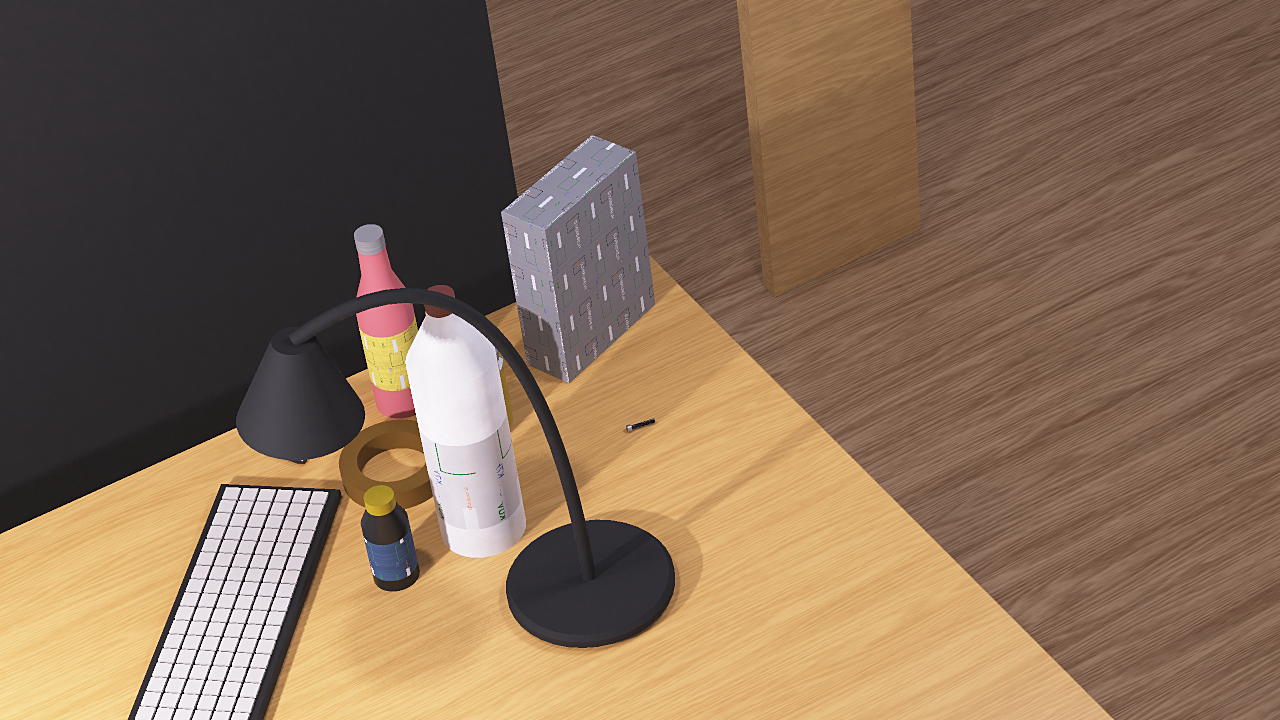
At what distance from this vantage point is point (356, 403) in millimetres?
2547

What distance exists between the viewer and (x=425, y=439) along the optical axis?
9.059ft

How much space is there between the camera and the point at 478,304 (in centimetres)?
361.0

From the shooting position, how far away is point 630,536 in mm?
2819

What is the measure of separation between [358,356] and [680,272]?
1.072 meters

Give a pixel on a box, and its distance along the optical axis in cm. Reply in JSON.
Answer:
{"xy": [579, 257], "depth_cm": 295.9}

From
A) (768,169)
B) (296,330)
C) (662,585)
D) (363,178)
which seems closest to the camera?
(296,330)

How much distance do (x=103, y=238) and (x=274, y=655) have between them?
0.710 metres

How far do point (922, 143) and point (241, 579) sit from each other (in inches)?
85.13

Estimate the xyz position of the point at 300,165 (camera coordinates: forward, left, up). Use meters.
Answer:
(3.342, 0.403, 0.231)

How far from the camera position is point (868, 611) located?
2.734 meters

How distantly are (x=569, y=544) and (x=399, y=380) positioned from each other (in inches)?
11.56

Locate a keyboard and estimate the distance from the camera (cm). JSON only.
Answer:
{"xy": [238, 605], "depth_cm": 280.4}

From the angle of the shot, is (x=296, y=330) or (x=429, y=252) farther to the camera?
(x=429, y=252)

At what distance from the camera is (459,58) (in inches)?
132.97

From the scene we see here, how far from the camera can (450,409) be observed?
271.1cm

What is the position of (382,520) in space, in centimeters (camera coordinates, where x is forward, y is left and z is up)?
(276.5, 25.3, -15.8)

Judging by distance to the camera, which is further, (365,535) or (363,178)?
(363,178)

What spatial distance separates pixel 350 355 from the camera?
3545 mm
